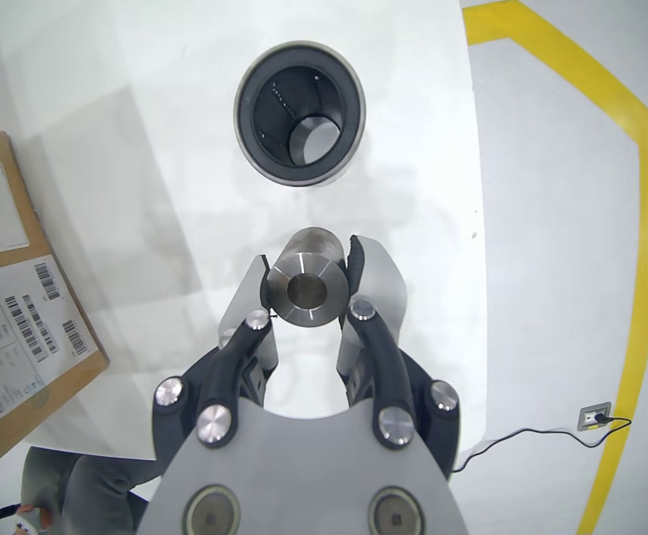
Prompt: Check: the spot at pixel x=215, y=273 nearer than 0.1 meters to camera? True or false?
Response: false

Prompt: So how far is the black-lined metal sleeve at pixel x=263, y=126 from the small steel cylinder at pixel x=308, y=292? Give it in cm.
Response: 7.6 centimeters

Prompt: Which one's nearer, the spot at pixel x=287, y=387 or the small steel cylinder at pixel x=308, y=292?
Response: the small steel cylinder at pixel x=308, y=292

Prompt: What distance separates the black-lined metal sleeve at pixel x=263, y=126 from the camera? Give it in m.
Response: 0.105 meters

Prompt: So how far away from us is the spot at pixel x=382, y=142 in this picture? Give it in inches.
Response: 5.8 inches

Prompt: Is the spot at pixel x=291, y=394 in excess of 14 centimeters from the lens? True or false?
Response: true

